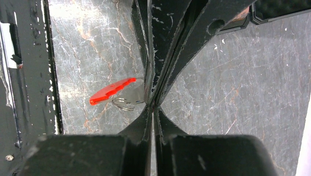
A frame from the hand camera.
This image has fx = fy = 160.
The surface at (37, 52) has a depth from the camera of 262 mm.
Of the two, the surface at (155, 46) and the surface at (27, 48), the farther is the surface at (27, 48).
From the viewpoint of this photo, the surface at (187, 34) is 83 mm away.
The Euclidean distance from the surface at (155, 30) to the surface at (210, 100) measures 338 mm.
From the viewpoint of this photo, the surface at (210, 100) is 385 mm away.
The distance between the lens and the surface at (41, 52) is 264 mm.
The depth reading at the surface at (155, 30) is 79 mm.
